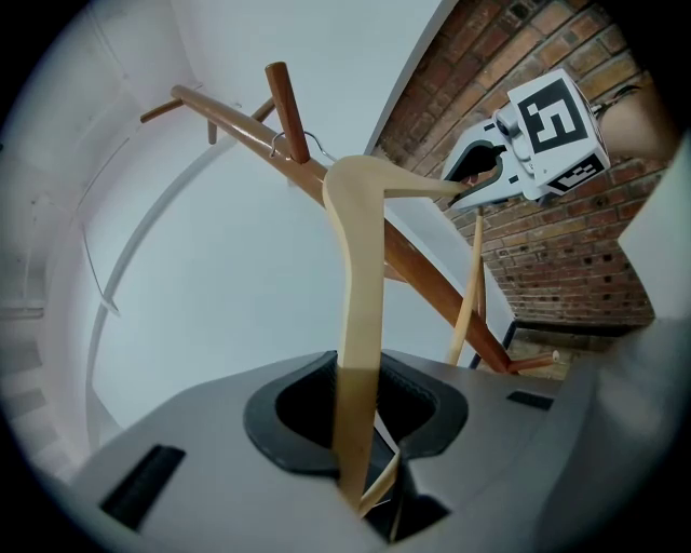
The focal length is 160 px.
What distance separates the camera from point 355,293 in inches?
3.99

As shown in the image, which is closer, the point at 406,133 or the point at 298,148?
the point at 298,148

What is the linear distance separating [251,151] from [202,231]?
1.545 ft

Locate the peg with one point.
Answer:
[287,96]

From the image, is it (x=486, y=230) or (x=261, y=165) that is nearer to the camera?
(x=486, y=230)

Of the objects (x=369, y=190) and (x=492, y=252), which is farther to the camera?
(x=492, y=252)

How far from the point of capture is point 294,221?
686 millimetres

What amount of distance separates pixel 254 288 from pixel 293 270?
18.3 centimetres

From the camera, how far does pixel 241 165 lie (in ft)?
2.085

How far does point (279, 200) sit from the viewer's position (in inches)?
26.60

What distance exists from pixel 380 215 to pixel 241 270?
0.691m

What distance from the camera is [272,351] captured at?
0.627m

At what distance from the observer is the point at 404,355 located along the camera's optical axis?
0.325 feet

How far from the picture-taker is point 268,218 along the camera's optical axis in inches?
25.98

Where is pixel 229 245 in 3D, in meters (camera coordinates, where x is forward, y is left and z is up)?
(0.613, 0.513, 0.127)

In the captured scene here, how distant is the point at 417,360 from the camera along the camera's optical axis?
0.301 feet

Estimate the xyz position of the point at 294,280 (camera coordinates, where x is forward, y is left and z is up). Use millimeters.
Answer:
(670, 226, -23)

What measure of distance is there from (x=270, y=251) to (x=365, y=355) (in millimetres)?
673
